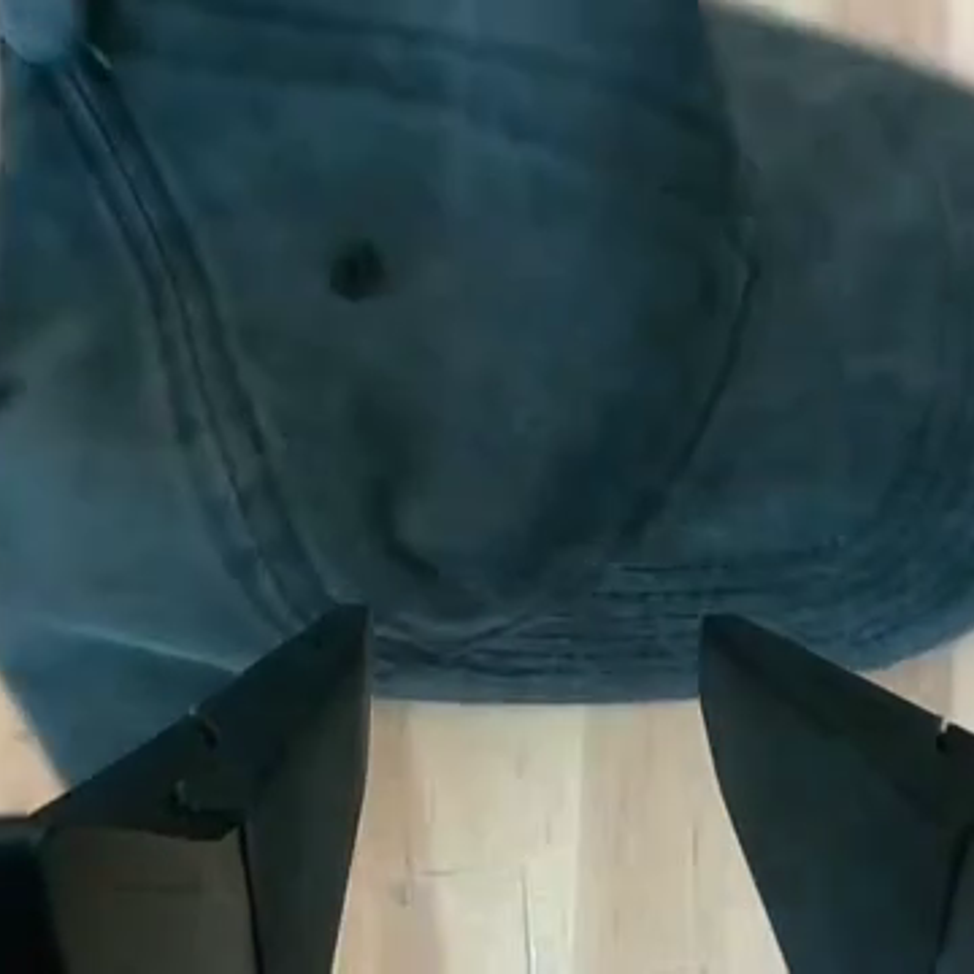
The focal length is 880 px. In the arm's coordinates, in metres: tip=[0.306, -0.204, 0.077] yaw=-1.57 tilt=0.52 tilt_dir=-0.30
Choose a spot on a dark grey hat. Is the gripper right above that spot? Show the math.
Dark grey hat: at (558, 323)
Where the gripper would land: (467, 639)
Error right in the picture ≈ 0.019 m
Error up in the picture ≈ 0.063 m
Picture right, in the arm's axes = (cos(yaw), sin(yaw)) = (cos(-1.57), sin(-1.57)) = (0.001, -1.000)
Picture up, in the arm's axes = (-sin(yaw), cos(yaw)) = (1.000, 0.001)
Move = error right × picture right + error up × picture up = 0.019 × (0.001, -1.000) + 0.063 × (1.000, 0.001) = (0.063, -0.019) m
Target = tip + move = (0.306, -0.204) + (0.063, -0.019) = (0.369, -0.223) m
Length of the move = √(0.063² + (-0.019)²) = 0.066 m
Lined up (within 0.02 m)? 0.066 ≥ 0.02, so no
